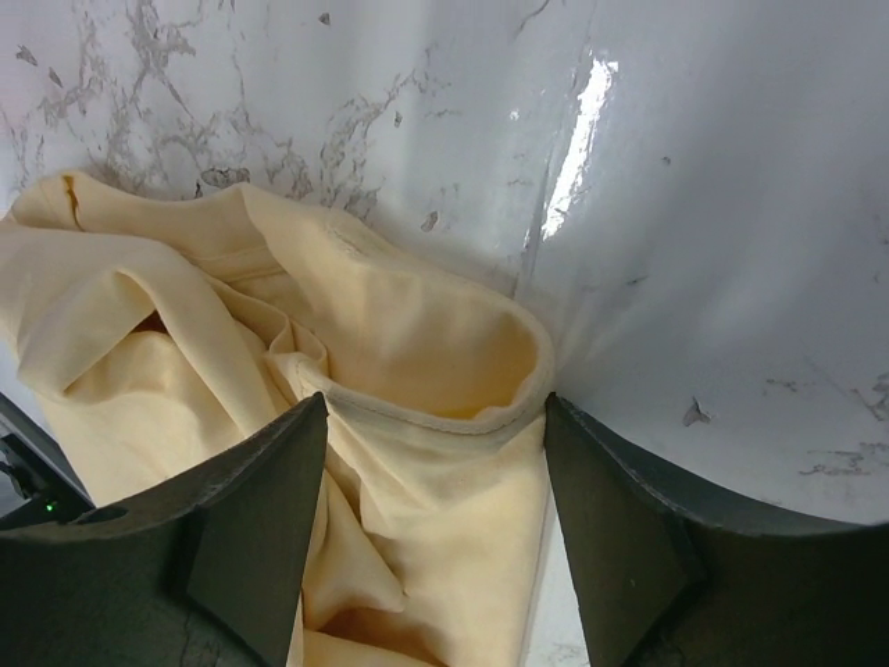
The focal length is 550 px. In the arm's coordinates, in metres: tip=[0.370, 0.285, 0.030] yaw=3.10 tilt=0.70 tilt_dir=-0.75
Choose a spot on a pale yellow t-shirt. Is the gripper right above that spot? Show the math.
Pale yellow t-shirt: at (168, 325)
Spot straight below the gripper: (434, 410)
Gap right in the image ~ -0.071 m
Gap up in the image ~ 0.020 m
Image right, in the arm's axes = (cos(yaw), sin(yaw)) = (cos(3.10), sin(3.10)) = (-0.999, 0.042)
Image up, in the arm's axes = (-sin(yaw), cos(yaw)) = (-0.042, -0.999)
Move = gap right * image right + gap up * image up = -0.071 * (-0.999, 0.042) + 0.020 * (-0.042, -0.999) = (0.070, -0.023) m
Target = tip + move = (0.370, 0.285) + (0.070, -0.023) = (0.440, 0.262) m
Distance to move = sqrt(0.070**2 + (-0.023)**2) = 0.074 m
Lined up (within 0.02 m)? 0.074 >= 0.02, so no
